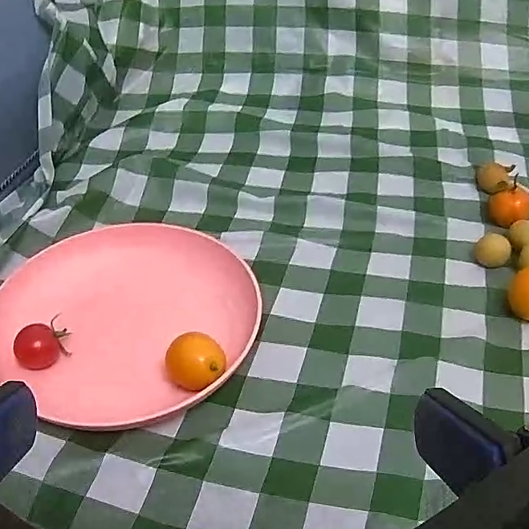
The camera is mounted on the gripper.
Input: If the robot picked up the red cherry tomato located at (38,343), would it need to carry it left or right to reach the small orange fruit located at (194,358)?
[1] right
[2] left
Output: [1] right
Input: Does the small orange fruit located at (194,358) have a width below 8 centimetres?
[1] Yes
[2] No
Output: [1] Yes
